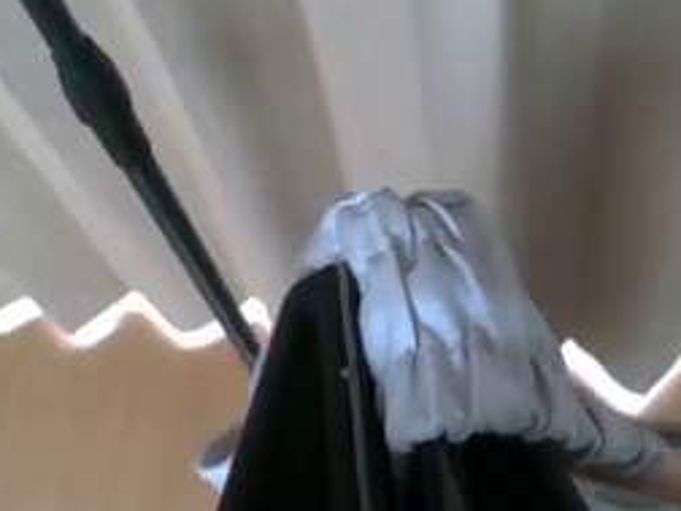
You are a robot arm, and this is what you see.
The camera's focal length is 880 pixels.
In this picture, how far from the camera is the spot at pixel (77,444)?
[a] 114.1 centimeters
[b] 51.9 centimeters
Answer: a
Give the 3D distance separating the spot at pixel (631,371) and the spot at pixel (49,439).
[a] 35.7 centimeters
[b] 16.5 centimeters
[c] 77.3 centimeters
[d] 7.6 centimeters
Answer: c
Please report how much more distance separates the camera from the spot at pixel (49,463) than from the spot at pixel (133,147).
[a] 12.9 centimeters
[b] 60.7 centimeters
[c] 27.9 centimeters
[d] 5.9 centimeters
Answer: b
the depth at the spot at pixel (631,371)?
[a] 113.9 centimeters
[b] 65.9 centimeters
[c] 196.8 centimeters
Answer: a
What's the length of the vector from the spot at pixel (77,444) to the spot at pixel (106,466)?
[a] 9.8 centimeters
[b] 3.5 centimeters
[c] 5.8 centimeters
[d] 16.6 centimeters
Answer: c
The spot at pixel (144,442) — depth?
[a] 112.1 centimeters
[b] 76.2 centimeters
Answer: a
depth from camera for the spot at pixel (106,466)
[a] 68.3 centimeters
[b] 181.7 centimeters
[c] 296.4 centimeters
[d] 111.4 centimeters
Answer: d
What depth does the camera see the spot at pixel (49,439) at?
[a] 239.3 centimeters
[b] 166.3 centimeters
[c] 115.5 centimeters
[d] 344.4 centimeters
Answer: c
